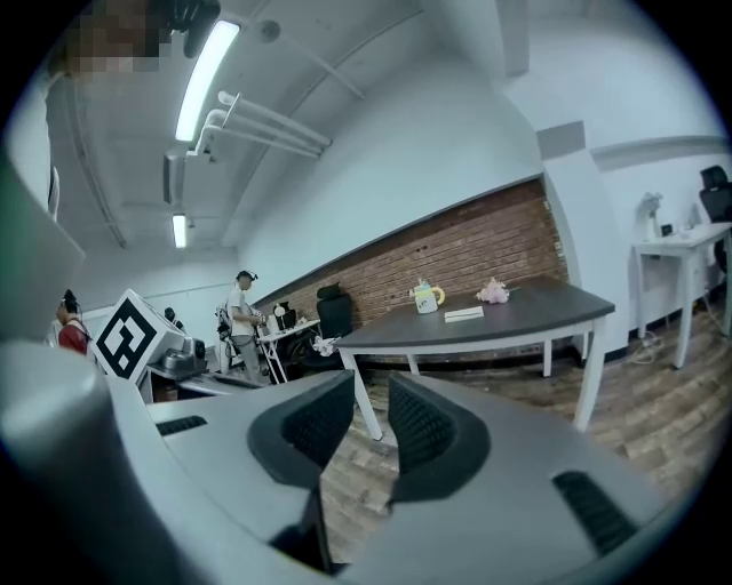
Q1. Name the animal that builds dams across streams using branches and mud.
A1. The beaver

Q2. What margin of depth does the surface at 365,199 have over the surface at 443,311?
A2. roughly 63.2 centimetres

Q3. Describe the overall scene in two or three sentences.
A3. A wide-angle view past a pair of gripper jaws shows a large indoor room with tables, office chairs and a wooden-looking floor. A table ahead holds a cup-like item with a handle, a pale flat item and a pink object. People are standing in the background on the left, near a cube with a black-and-white marker.

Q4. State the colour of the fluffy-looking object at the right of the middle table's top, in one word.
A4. Pink

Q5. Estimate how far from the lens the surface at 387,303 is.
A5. roughly 175.8 centimetres

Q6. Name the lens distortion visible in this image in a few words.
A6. Strong fisheye distortion

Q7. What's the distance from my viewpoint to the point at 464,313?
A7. roughly 66.4 centimetres

